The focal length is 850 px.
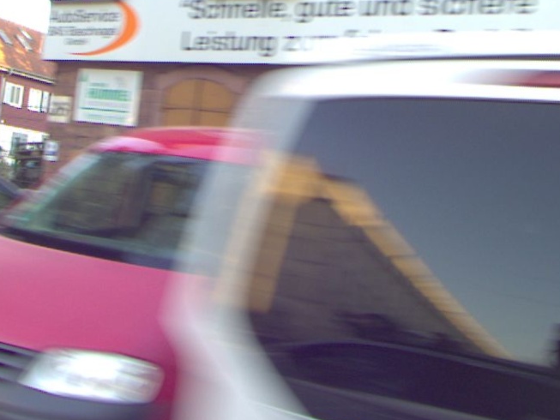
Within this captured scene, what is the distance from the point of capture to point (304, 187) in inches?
71.5

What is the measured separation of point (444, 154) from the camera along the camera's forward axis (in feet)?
5.54

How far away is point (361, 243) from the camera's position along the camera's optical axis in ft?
5.66

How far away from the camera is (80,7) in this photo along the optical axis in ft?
42.2

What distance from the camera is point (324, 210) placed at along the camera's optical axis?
180 centimetres

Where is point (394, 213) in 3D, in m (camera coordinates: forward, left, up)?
(1.73, -0.22, -0.01)

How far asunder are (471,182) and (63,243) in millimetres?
3171

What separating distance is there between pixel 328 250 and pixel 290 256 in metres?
0.10

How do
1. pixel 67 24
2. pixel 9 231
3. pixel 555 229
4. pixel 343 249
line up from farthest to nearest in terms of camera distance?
pixel 67 24, pixel 9 231, pixel 343 249, pixel 555 229

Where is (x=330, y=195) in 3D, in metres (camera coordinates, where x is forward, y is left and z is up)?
(1.77, -0.10, 0.03)

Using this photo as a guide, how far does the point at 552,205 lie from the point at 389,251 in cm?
32

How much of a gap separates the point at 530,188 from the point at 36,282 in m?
2.53

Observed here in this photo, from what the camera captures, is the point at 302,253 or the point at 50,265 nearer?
the point at 302,253

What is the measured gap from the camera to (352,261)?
167 centimetres

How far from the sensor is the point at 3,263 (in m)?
3.83

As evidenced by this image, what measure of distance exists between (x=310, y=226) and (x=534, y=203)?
434 millimetres

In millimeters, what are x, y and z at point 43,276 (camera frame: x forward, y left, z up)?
(3690, 1058, -286)

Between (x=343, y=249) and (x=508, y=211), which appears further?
(x=343, y=249)

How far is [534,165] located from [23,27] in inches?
2044

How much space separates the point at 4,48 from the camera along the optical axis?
146ft

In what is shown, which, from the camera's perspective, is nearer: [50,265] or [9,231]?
[50,265]

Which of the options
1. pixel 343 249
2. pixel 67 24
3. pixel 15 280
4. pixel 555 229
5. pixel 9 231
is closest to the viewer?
pixel 555 229

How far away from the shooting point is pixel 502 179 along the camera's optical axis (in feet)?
5.47
